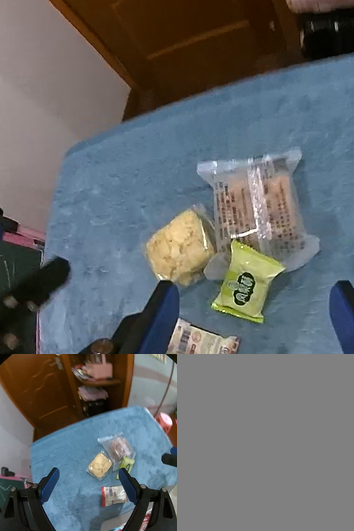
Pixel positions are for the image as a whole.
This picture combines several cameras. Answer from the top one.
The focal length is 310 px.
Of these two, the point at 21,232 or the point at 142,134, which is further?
the point at 21,232

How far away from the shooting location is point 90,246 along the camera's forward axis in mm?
413

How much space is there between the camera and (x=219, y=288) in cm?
28.7

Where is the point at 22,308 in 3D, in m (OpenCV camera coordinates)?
(-0.080, 0.060, 0.130)

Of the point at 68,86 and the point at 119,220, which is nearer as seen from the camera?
the point at 119,220

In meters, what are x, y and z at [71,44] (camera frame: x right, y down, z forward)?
(-0.504, -0.589, 1.246)

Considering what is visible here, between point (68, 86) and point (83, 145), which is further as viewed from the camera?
point (68, 86)

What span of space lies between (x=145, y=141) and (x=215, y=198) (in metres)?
0.192

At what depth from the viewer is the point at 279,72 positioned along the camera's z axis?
1.214 feet

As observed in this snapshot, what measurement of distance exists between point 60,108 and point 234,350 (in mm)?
1170

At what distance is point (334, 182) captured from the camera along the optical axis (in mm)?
269

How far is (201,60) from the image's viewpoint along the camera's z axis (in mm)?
1438

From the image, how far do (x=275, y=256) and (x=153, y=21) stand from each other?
4.218 feet

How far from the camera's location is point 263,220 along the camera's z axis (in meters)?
0.253

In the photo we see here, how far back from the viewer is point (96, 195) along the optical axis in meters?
0.450

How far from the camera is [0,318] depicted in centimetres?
12.0

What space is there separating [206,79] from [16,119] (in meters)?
0.876
